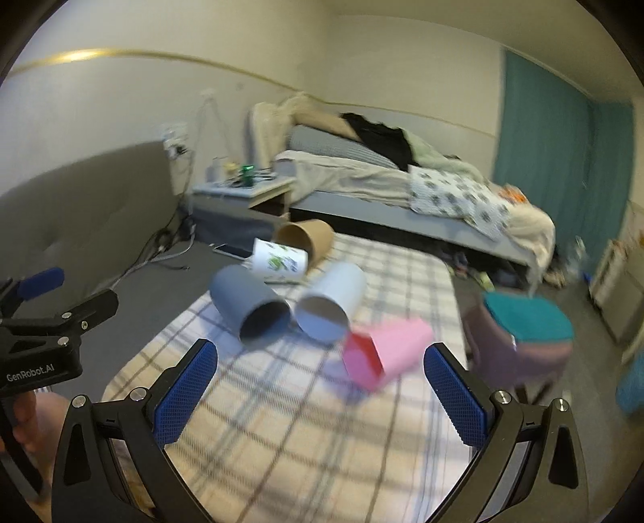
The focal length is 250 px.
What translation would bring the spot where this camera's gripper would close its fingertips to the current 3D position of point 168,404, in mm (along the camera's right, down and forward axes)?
(-51, 7, -69)

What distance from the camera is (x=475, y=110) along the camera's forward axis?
2.00 metres

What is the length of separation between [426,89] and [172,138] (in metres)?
2.67

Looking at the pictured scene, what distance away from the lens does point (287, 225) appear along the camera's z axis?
0.42 metres

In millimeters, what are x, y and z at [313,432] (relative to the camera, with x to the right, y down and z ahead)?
(-8, 151, 196)

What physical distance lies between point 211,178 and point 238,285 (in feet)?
4.03

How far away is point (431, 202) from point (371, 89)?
6.413 ft

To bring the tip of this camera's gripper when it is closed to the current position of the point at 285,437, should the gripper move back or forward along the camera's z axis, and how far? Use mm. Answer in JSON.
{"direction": "forward", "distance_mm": 60}

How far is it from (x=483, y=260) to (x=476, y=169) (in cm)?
70.3

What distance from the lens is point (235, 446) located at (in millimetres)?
172

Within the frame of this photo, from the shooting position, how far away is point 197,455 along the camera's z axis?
0.15 meters

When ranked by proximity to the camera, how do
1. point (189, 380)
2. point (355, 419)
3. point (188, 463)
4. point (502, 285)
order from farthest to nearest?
point (502, 285), point (355, 419), point (188, 463), point (189, 380)

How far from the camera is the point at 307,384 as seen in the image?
0.806ft

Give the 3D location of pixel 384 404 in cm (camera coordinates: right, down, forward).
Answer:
(6.6, 14.0, 22.8)

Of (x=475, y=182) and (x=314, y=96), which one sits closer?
(x=475, y=182)

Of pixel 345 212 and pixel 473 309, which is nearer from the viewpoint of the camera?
pixel 473 309

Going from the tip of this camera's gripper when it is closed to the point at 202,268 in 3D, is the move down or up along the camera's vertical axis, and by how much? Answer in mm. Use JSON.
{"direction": "up", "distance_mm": 42}

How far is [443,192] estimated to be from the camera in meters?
1.28

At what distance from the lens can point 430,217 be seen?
135.0cm

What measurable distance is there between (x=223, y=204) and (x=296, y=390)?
0.92 m

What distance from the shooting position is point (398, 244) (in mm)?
1717

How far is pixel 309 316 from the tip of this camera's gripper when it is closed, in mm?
180

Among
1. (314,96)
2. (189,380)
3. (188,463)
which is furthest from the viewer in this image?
(314,96)

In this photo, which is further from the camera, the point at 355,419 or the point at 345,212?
the point at 345,212

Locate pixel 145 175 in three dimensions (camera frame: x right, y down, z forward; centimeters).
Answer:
(-67.4, -36.4, 72.4)

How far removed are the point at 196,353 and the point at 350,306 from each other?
214 millimetres

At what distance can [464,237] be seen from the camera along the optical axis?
1333 mm
